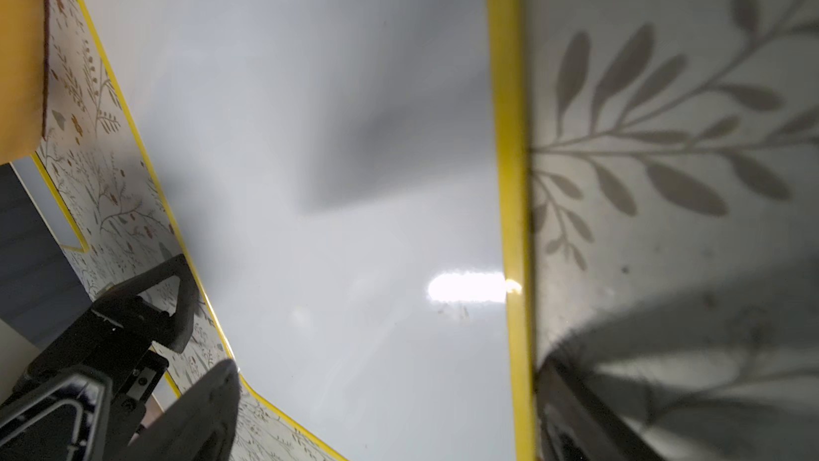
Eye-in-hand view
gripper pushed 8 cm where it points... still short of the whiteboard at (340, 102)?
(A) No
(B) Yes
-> A
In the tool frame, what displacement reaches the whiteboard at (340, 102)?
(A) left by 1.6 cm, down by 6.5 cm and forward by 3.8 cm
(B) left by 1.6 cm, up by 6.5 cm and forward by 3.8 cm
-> B
